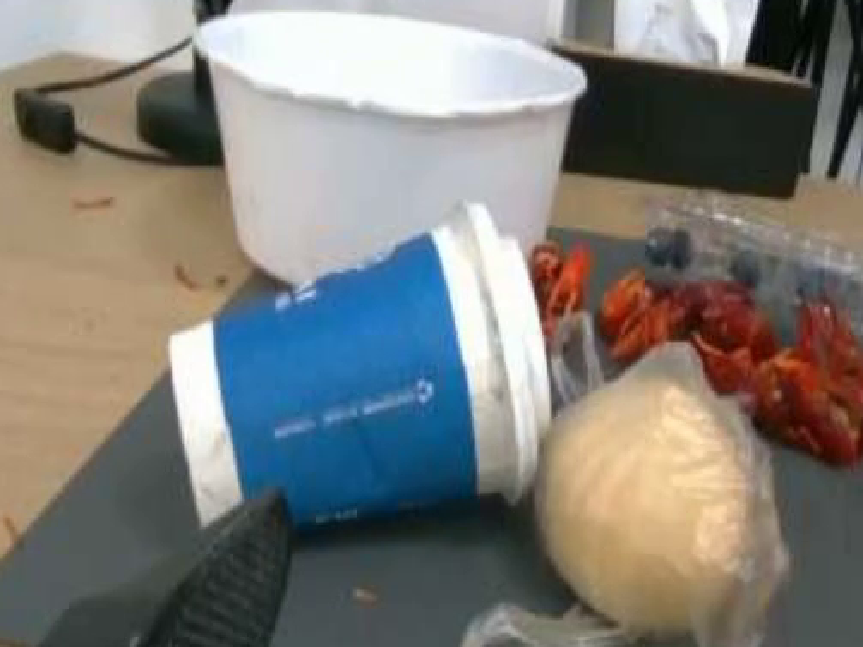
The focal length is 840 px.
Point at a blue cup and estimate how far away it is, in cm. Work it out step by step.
Location: (357, 376)
Endpoints: (175, 424), (544, 341)
Apparent span = √((544 - 175)² + (424 - 341)²) = 378 px
Physical span ≈ 12.6 cm
Depth = focal length · physical span / apparent span = 840 · 12.6 / 378 = 28.0 cm
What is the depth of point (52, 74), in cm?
76.4
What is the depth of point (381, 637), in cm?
27.5
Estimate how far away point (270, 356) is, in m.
0.29
